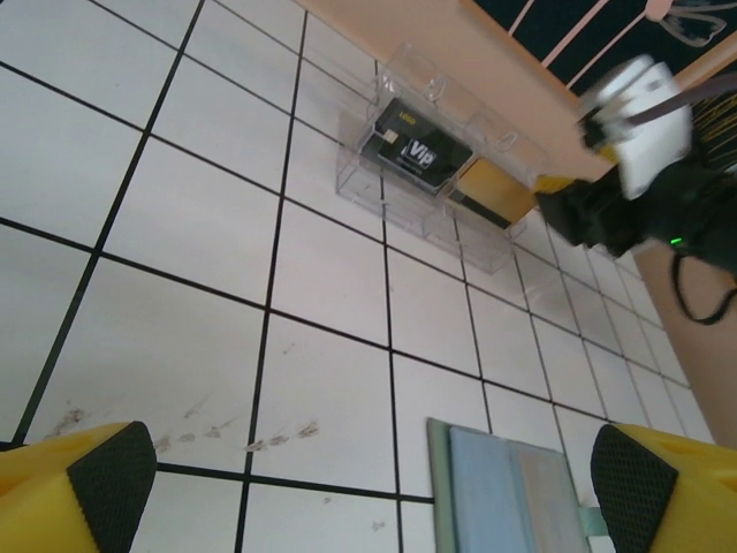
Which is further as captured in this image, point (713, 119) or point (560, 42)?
point (713, 119)

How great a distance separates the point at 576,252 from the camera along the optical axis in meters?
0.66

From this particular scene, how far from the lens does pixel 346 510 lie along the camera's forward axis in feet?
0.83

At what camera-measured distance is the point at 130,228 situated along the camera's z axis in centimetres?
25.6

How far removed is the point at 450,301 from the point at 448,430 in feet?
0.41

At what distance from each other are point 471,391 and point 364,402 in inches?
4.44

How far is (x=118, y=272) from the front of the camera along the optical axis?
0.24 meters

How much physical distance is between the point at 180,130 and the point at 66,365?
0.18 metres

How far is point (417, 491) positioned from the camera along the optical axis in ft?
0.95

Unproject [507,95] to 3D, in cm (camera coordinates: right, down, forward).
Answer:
(20.0, -26.2, 64.4)

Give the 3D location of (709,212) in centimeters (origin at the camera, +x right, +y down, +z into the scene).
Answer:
(21.8, -4.2, 28.6)

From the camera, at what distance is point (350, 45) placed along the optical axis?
54.1 centimetres

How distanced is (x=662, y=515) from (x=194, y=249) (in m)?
0.26

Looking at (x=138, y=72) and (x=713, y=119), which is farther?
(x=713, y=119)

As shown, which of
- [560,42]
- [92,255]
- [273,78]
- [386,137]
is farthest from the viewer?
[560,42]

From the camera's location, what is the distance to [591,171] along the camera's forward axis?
759 millimetres

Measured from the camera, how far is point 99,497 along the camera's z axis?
7.8cm
